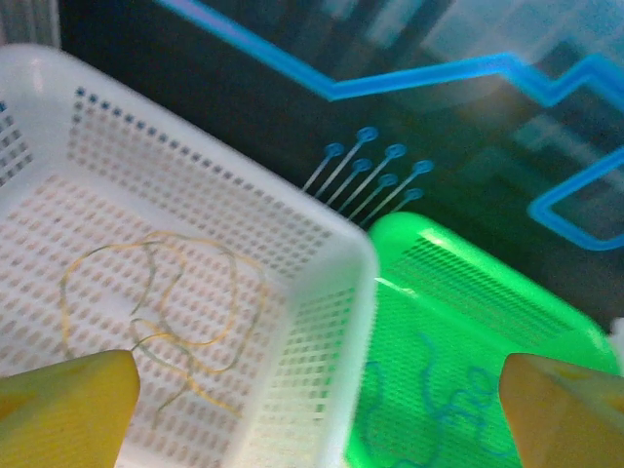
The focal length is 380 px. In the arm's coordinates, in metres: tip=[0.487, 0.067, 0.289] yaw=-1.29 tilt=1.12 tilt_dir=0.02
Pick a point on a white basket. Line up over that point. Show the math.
White basket: pixel (293, 245)
Spot straight below the gripper: (158, 442)
Gap right in the image: about 0.081 m
Gap up in the image: about 0.171 m
Image right, in the arm's axes = (cos(yaw), sin(yaw)) = (cos(-1.29), sin(-1.29)) = (0.277, -0.961)
Image up, in the arm's axes = (-sin(yaw), cos(yaw)) = (0.961, 0.277)
Move = gap right * image right + gap up * image up = 0.081 * (0.277, -0.961) + 0.171 * (0.961, 0.277) = (0.187, -0.030) m
New position = tip + move = (0.487, 0.067) + (0.187, -0.030) = (0.674, 0.037) m
Distance to move = sqrt(0.187^2 + (-0.030)^2) = 0.189 m
Lined up already (within 0.02 m)? 0.189 >= 0.02, so no
